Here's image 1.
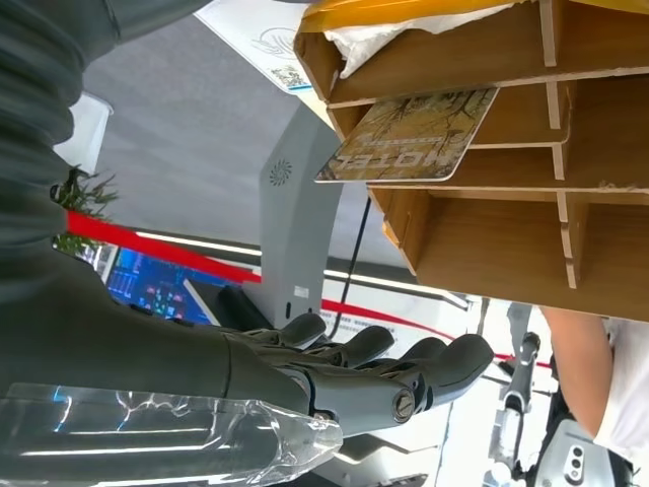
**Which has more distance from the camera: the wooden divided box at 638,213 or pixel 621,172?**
The wooden divided box at 638,213 is the more distant one.

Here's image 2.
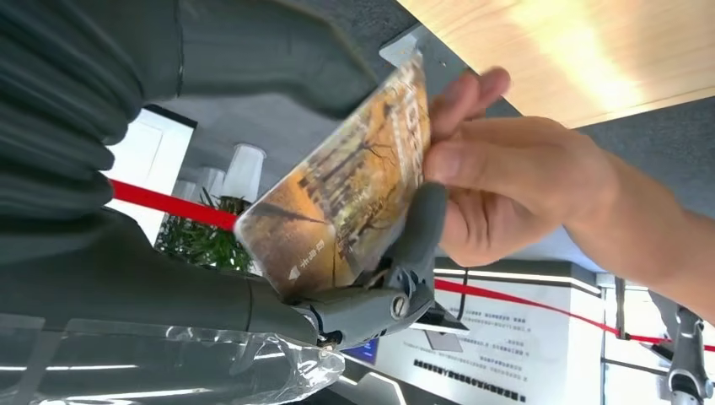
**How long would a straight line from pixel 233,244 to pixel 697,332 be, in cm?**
It's about 277.6cm.

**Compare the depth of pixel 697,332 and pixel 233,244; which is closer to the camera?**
Pixel 697,332 sits closer.

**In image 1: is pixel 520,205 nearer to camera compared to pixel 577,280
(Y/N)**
N.

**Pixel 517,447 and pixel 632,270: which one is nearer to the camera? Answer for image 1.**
Pixel 632,270 is in front.

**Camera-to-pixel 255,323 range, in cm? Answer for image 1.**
Estimated at 132.1cm.

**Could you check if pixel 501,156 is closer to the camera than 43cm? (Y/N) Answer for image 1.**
Y.

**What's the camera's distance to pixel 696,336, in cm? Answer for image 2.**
138.6cm, roughly.

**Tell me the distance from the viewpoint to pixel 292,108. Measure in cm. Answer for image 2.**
241.1cm or so.

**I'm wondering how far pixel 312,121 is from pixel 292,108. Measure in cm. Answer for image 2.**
They're about 16.5cm apart.

